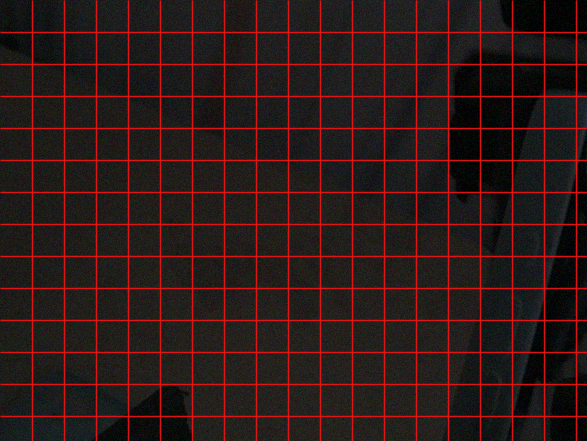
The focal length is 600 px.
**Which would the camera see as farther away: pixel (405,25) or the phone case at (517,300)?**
pixel (405,25)

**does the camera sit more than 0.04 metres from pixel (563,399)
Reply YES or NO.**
YES

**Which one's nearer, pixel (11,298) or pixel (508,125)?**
pixel (508,125)

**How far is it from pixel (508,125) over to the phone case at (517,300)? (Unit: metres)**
0.089 metres

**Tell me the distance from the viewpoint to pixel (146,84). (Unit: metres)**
0.773 metres

